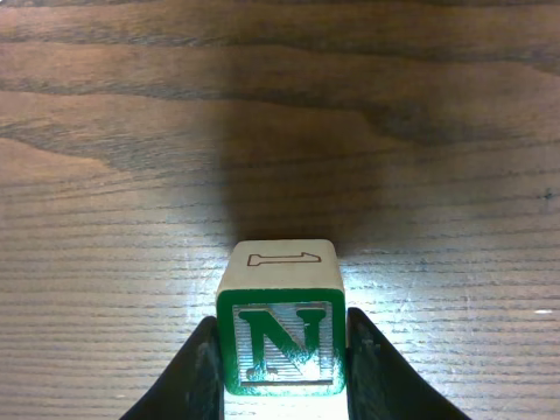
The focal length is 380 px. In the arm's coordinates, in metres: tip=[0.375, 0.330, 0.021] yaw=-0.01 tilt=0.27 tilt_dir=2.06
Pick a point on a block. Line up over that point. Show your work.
Block: at (281, 292)
Where the gripper would land: (273, 347)
Offset right in the picture ≈ 0.003 m
Offset up in the picture ≈ 0.015 m
Picture right, in the arm's axes = (cos(yaw), sin(yaw)) = (cos(-0.01), sin(-0.01)) = (1.000, -0.010)
Picture up, in the arm's axes = (-sin(yaw), cos(yaw)) = (0.010, 1.000)
Move = offset right · picture right + offset up · picture up = 0.003 · (1.000, -0.010) + 0.015 · (0.010, 1.000) = (0.003, 0.015) m
New position = tip + move = (0.375, 0.330) + (0.003, 0.015) = (0.378, 0.345) m
Distance to move = √(0.003² + 0.015²) = 0.015 m
Lined up to begin with (within 0.02 m)? 0.015 < 0.02, so yes
